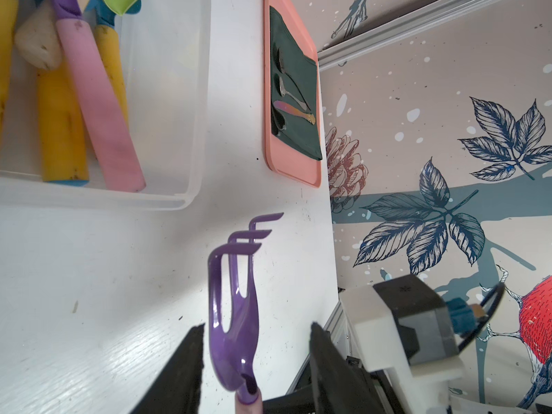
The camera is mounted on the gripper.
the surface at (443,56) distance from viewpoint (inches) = 25.2
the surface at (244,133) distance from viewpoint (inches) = 14.3
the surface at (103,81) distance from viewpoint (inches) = 5.3
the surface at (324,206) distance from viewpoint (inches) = 27.3
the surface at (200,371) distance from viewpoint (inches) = 3.6
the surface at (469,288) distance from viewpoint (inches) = 26.8
